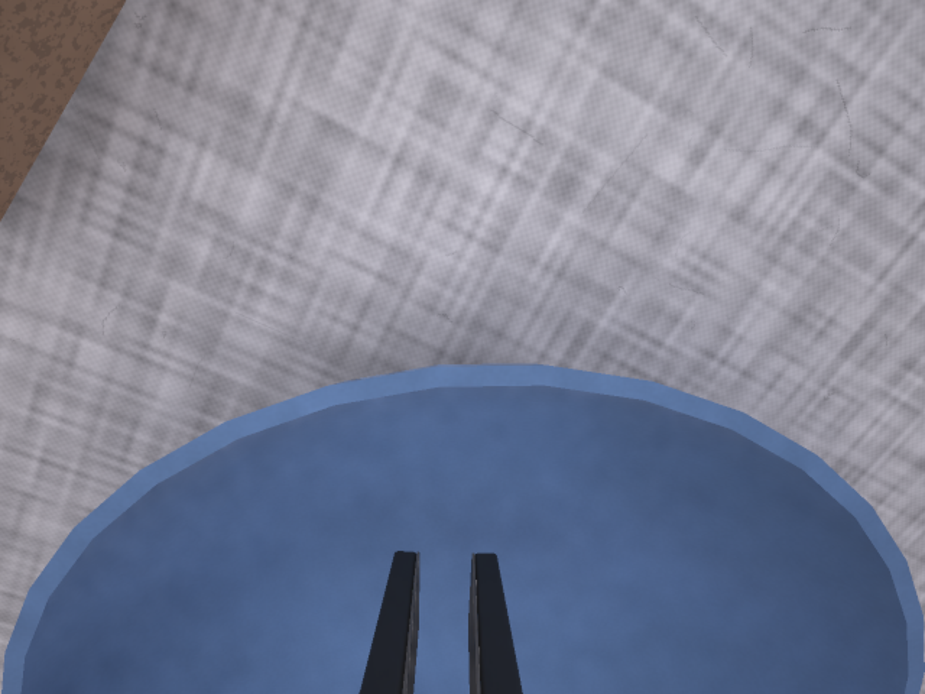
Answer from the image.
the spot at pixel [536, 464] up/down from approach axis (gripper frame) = Up 2 cm.
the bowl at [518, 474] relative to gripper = Right 2 cm, up 2 cm and forward 2 cm.
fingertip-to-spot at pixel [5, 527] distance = 11 cm.
